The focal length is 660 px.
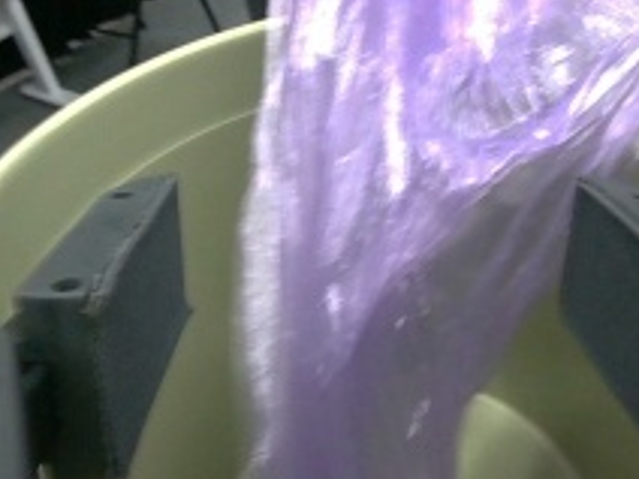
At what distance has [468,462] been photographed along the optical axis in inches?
12.02

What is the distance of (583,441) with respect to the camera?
11.26 inches

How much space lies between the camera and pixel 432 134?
134mm

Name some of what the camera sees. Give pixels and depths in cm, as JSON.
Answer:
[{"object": "bucket", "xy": [58, 140], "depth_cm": 20.0}, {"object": "bag", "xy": [438, 155], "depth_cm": 12.9}]

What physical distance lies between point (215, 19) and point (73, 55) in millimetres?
499

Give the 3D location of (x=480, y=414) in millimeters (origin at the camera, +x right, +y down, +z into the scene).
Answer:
(78, 85, 321)

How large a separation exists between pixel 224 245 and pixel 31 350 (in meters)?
0.184

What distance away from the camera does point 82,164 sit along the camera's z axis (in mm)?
207

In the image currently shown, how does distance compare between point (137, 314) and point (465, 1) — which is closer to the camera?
point (137, 314)

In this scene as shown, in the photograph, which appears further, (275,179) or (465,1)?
(465,1)

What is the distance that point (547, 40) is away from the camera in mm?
149

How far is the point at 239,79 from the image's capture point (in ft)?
0.780

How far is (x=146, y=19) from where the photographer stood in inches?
90.96

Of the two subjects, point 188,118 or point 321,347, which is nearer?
point 321,347

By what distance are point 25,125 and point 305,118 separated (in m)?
2.022

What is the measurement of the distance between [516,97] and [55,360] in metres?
0.106

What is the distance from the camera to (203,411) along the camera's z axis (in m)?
0.283

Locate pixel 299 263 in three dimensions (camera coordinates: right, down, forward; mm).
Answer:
(-4, 4, 116)
